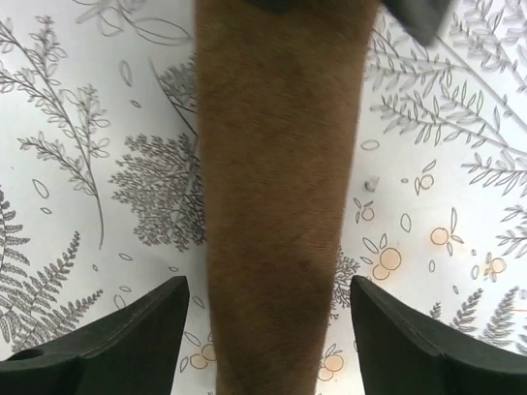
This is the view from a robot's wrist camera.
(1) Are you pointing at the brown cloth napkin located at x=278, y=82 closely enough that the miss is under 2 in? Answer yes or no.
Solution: No.
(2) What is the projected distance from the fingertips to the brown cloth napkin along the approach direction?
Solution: About 1.2 in.
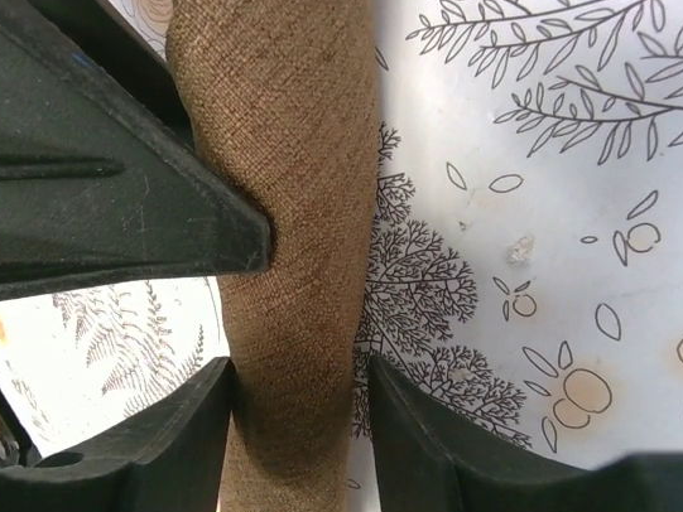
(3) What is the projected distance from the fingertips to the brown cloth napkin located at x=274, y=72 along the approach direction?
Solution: About 0.7 in.
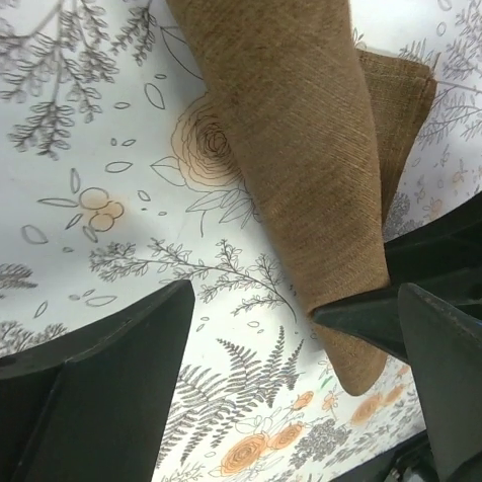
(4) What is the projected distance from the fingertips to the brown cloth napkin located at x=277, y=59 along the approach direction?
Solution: About 1.6 in.
